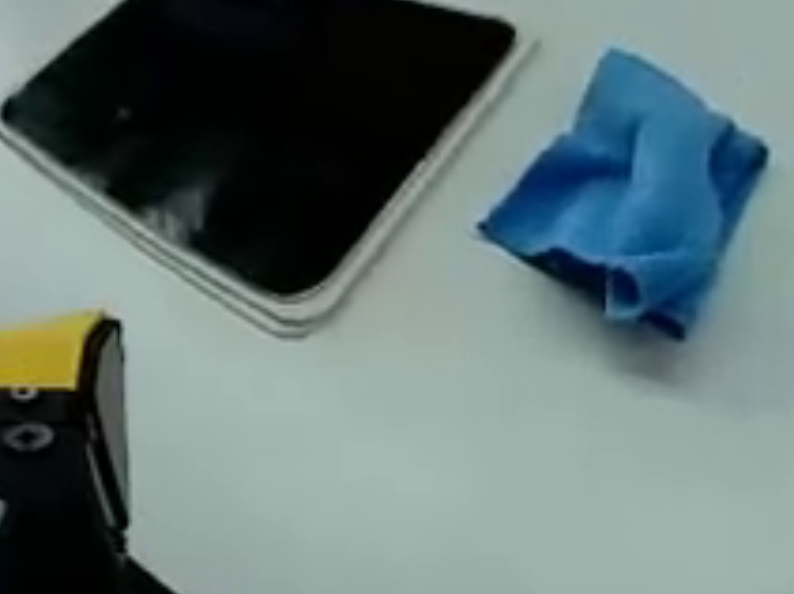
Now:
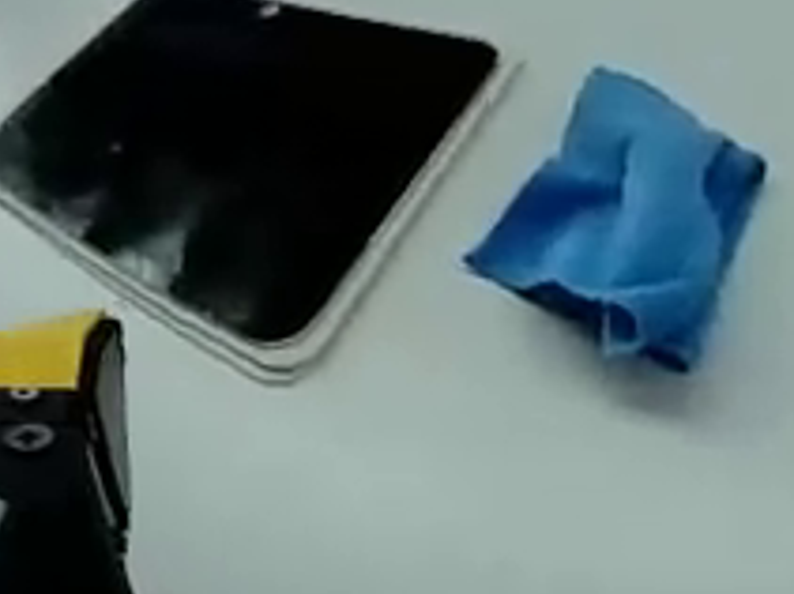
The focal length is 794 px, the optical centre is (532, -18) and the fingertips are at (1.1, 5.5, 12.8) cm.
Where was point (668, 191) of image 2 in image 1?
[675, 169]
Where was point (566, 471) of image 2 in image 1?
[567, 432]
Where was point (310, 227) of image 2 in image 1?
[328, 188]
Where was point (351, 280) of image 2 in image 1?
[366, 240]
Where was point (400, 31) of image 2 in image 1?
[420, 7]
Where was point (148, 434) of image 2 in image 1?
[160, 396]
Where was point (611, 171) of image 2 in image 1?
[621, 148]
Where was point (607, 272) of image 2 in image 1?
[613, 241]
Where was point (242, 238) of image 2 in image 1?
[262, 198]
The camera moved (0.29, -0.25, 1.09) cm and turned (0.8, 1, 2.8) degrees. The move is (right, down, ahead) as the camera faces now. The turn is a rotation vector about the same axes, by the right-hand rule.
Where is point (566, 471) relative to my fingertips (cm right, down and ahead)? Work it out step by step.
Same point in image 1: (567, 432)
Lens distortion: too large to triangulate
Depth ≈ 17.7 cm
Right of the camera ≈ 0.9 cm
Down from the camera ≈ 12.7 cm
From the fingertips = (right, down, depth) - fingertips = (0.9, 12.7, 17.7) - (1.1, 5.5, 12.8) = (-0.2, 7.2, 4.9) cm
If I closed now, would that point be between the fingertips? no
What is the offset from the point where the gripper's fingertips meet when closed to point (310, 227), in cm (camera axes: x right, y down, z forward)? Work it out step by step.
Same point in image 1: (328, 188)
Lens distortion: too large to triangulate
Depth ≈ 25.4 cm
Right of the camera ≈ -7.6 cm
Down from the camera ≈ 8.4 cm
From the fingertips = (right, down, depth) - fingertips = (-7.6, 8.4, 25.4) - (1.1, 5.5, 12.8) = (-8.7, 2.9, 12.6) cm
If I closed now, would that point be between the fingertips? no
